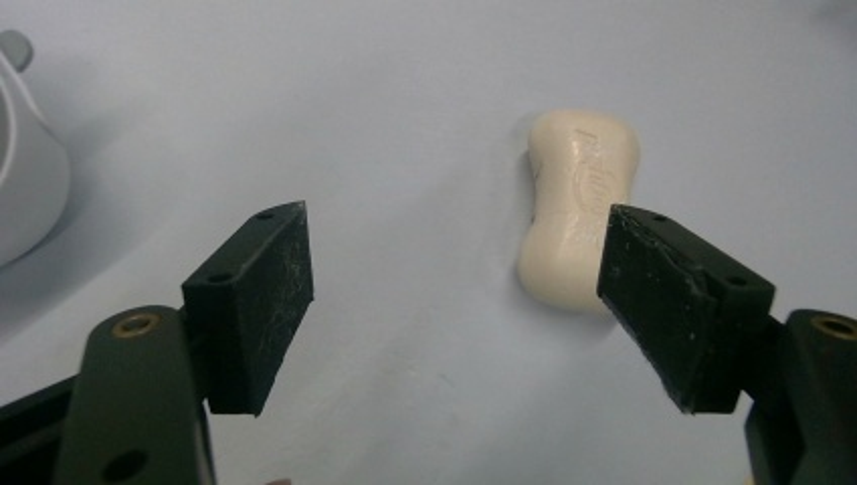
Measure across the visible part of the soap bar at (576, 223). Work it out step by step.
Real span ≈ 8.6 cm
Opposite edges: (568, 308), (587, 112)
Span in pixels = √((587 − 568)² + (308 − 112)²) = 197 px
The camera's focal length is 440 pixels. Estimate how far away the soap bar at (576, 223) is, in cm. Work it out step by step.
Distance = focal length × real span ÷ span in pixels = 440 × 8.6 ÷ 197 = 19.2 cm
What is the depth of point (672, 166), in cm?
22.3
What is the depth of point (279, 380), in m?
0.172
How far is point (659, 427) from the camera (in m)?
0.177
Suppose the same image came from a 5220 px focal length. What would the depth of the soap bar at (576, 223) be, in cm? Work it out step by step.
Distance = focal length × real span ÷ span in pixels = 5220 × 8.6 ÷ 197 = 227.9 cm
